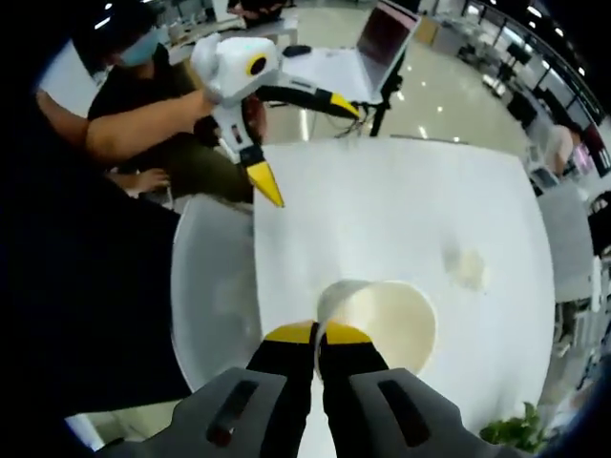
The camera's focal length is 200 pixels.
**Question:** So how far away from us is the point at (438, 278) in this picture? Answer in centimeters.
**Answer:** About 41.6 cm

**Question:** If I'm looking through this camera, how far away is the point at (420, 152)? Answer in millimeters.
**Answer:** About 525 mm

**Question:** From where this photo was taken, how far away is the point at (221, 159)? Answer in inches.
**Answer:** About 31.9 in

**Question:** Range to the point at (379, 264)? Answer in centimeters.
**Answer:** About 42.7 cm

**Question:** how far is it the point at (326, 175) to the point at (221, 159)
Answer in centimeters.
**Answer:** About 58.8 cm

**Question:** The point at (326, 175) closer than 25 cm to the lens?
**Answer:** No

